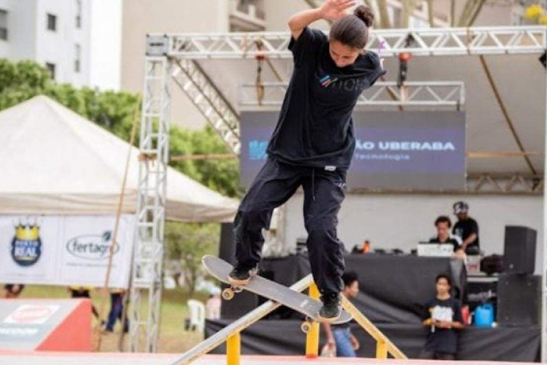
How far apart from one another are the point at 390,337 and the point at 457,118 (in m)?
3.05

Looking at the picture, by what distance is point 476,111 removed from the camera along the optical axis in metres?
17.3

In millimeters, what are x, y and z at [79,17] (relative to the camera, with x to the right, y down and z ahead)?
(-10532, -8984, 64172)

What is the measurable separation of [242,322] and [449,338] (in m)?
7.77

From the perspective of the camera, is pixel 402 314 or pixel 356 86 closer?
pixel 356 86

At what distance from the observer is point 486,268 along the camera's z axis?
15343 millimetres

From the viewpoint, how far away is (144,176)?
15059 millimetres

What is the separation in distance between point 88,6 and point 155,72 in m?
52.2

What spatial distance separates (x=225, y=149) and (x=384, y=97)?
28.1 m

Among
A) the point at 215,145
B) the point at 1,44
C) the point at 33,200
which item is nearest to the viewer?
the point at 33,200

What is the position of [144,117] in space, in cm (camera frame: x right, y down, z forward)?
(-160, -81, 1466)

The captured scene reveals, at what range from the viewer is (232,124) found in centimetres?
1905

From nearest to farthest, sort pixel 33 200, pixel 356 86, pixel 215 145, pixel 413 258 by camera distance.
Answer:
1. pixel 356 86
2. pixel 413 258
3. pixel 33 200
4. pixel 215 145

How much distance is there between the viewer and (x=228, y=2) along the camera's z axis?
62987mm

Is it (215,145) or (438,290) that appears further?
(215,145)

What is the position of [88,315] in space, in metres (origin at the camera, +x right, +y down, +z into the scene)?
(-2.06, 1.48, 13.19)

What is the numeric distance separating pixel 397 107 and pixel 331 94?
38.1 feet

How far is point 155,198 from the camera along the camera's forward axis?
14766 mm

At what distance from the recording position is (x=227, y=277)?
6.55m

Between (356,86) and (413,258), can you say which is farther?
(413,258)

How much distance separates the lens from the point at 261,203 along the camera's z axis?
6247mm

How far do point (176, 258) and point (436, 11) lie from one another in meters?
31.8

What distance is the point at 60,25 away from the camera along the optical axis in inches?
2444
